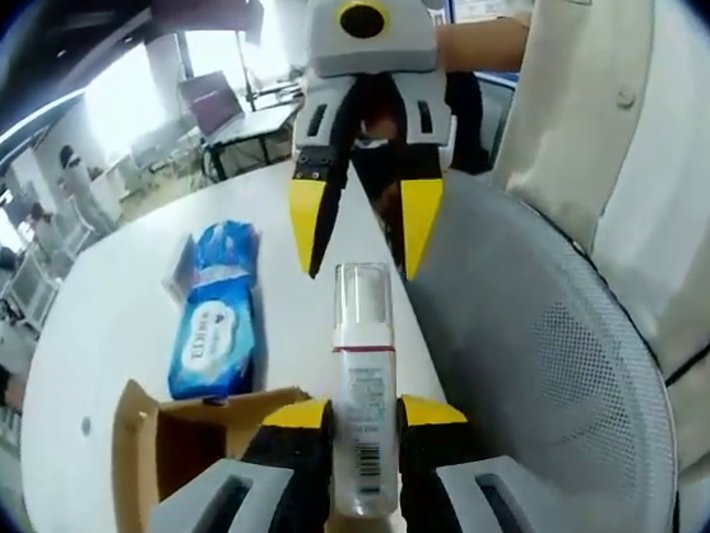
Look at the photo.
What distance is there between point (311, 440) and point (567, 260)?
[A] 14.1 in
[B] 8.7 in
[B] 8.7 in
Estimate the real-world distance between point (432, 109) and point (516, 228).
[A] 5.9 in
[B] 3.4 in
[A] 5.9 in
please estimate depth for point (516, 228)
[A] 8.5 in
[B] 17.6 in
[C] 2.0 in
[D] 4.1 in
[A] 8.5 in
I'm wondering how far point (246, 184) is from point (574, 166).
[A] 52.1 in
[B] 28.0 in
[B] 28.0 in
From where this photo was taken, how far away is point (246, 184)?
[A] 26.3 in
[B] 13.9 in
[A] 26.3 in
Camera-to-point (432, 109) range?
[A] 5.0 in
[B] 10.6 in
[A] 5.0 in
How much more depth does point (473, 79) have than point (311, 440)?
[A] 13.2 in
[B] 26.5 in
[B] 26.5 in
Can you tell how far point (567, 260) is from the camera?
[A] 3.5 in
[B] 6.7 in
[B] 6.7 in
